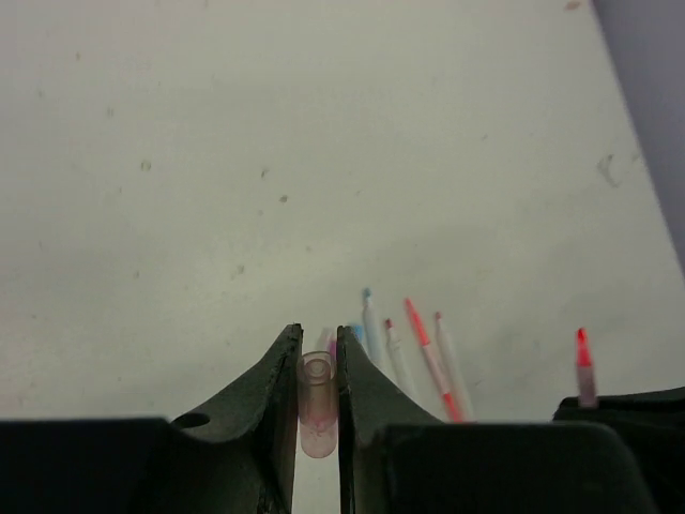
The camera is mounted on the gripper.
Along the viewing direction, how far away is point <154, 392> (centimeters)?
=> 29.2 centimeters
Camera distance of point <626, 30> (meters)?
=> 0.611 meters
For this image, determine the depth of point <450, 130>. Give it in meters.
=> 0.442 meters
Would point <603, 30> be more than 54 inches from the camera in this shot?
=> No
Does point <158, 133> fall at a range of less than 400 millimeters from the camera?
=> Yes
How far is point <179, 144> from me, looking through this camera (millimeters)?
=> 324 millimeters
